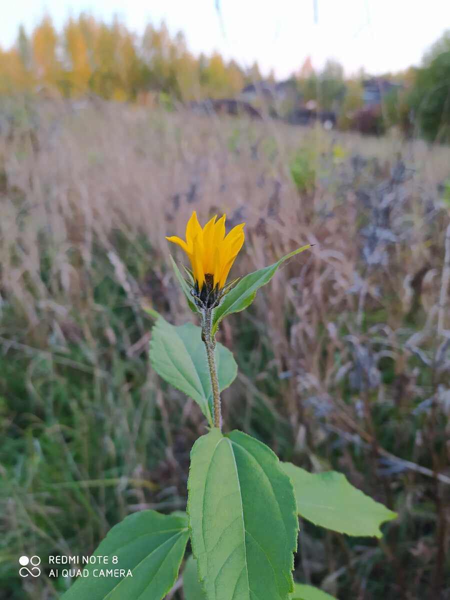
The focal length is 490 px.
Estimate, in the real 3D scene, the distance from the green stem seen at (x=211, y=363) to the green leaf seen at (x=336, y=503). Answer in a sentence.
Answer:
A straight line from the green stem seen at (x=211, y=363) to the green leaf seen at (x=336, y=503) would be 140 millimeters long.
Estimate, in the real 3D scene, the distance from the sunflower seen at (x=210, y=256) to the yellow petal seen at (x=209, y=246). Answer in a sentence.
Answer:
A straight line from the sunflower seen at (x=210, y=256) to the yellow petal seen at (x=209, y=246) would be 6 millimeters long.
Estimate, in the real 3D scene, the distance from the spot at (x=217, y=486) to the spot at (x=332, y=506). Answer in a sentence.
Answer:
A straight line from the spot at (x=217, y=486) to the spot at (x=332, y=506) would be 120 millimeters long.
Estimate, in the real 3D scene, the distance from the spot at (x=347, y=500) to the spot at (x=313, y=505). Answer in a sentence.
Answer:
A straight line from the spot at (x=347, y=500) to the spot at (x=313, y=505) would be 26 millimeters long.
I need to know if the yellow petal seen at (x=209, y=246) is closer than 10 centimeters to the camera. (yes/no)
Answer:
no
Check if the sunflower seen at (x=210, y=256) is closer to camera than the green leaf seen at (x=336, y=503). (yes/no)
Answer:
yes
